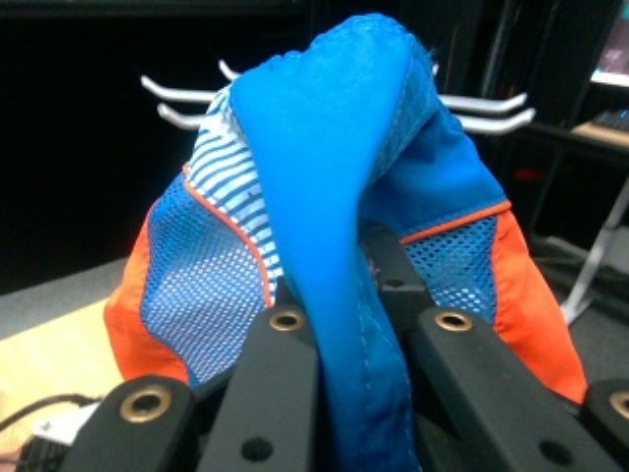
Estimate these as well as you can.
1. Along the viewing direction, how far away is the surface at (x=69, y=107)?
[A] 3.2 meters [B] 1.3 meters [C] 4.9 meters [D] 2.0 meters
B
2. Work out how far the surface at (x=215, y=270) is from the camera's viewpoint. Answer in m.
0.1 meters
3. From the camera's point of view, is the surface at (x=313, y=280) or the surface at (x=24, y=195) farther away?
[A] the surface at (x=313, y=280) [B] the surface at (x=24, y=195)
B
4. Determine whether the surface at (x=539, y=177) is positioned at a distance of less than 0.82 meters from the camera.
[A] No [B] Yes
A
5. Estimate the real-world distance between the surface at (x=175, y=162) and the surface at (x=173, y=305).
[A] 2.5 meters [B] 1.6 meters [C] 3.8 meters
B
